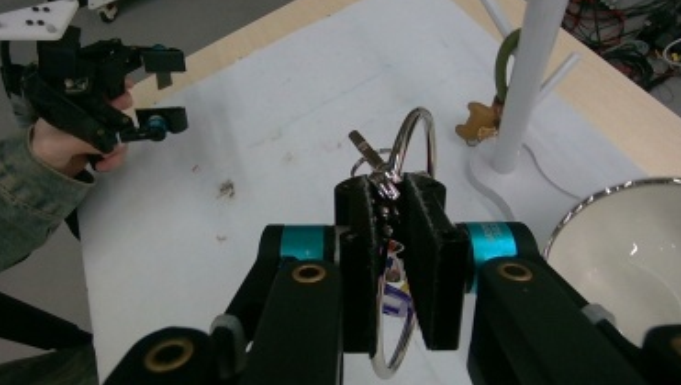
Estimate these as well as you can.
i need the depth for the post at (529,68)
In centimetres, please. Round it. 24
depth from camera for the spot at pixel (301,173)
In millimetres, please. 410
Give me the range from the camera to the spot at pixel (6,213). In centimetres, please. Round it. 36
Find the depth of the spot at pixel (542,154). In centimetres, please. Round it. 36
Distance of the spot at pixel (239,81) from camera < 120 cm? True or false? true
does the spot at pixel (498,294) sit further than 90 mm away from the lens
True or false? false
